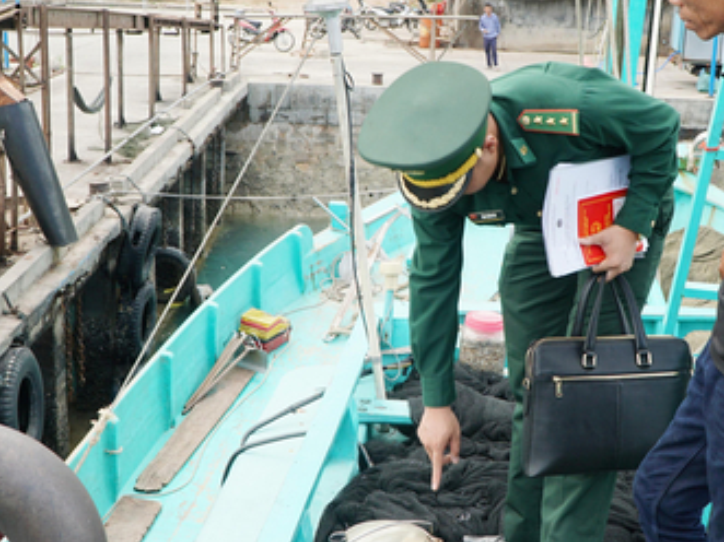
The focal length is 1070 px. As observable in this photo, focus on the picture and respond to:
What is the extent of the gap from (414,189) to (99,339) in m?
8.19

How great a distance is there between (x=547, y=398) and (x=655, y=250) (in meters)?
0.59

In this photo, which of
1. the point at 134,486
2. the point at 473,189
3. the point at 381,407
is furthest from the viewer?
the point at 134,486

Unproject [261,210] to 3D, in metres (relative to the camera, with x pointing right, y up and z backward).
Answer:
(-1.60, 0.96, -17.30)

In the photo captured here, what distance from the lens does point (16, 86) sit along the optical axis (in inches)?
308

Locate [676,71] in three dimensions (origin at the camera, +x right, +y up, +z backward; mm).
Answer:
(6128, 3895, -20549)

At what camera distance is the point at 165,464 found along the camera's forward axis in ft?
17.9

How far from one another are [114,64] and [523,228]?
17926mm

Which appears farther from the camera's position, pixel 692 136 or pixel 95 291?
pixel 692 136

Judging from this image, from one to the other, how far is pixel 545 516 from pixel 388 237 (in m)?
6.02

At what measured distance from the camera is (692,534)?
2257 millimetres

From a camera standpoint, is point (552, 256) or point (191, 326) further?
point (191, 326)

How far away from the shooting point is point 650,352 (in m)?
2.52

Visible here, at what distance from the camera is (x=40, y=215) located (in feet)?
26.7

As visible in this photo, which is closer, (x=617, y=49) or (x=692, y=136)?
(x=617, y=49)

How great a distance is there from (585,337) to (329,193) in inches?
589

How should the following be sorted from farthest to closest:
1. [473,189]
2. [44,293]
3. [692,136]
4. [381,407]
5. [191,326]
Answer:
[692,136] → [44,293] → [191,326] → [381,407] → [473,189]

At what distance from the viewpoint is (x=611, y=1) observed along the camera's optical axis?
457 centimetres

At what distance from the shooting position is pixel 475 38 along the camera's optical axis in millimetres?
23260

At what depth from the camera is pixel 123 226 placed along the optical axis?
9992 millimetres

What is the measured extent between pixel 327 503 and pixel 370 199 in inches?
538

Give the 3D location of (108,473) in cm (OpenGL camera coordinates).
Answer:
(-122, -97, -523)

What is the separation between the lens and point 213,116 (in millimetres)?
15052
